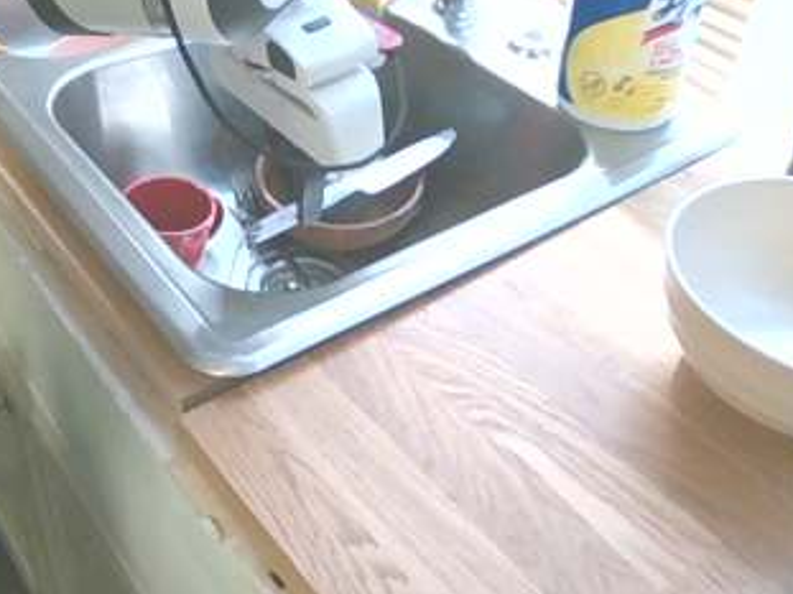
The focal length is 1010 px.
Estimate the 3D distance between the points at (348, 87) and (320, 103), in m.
0.02
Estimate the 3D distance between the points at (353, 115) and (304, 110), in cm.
5.0
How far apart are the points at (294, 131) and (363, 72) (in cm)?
8.4
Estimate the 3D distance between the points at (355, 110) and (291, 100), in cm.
6.7
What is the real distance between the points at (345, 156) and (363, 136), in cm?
1.9
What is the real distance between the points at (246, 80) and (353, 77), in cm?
13.0
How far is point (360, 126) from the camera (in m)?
0.69
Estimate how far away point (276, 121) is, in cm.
77.4
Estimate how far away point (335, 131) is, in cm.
68.3
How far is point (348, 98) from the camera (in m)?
0.68
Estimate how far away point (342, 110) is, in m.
0.68
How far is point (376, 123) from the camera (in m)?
0.70
